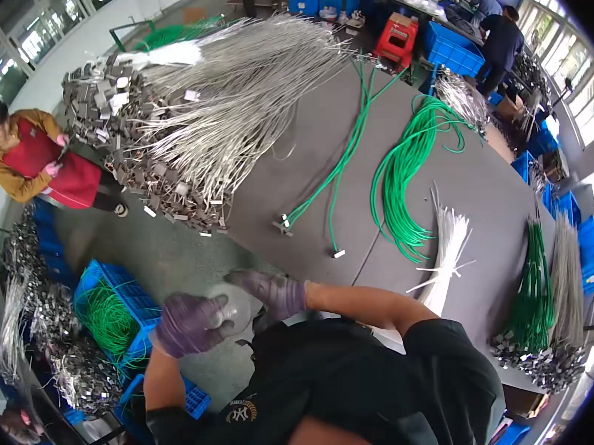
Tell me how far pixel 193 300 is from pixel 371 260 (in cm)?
52.4

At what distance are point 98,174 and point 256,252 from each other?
3.866ft

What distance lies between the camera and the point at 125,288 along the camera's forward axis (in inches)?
43.23

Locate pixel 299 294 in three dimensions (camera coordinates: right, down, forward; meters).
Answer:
(0.005, 0.141, 0.433)

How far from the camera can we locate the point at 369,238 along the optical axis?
66.0 cm

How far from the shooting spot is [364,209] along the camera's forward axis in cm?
69.0

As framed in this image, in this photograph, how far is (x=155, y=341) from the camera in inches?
10.23

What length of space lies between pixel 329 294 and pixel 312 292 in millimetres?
33

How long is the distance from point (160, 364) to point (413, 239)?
0.716 m

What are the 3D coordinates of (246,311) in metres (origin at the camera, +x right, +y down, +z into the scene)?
(-0.091, 0.165, 0.390)

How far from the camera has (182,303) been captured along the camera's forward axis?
269mm

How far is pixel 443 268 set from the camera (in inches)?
23.53

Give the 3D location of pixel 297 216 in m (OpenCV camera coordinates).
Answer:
(0.000, -0.018, 0.647)

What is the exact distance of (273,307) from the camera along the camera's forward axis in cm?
40.6

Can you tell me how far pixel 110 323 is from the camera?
923 mm

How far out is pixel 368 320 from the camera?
0.381 meters

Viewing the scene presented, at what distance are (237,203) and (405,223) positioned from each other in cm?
53.8

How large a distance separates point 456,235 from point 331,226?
433 mm
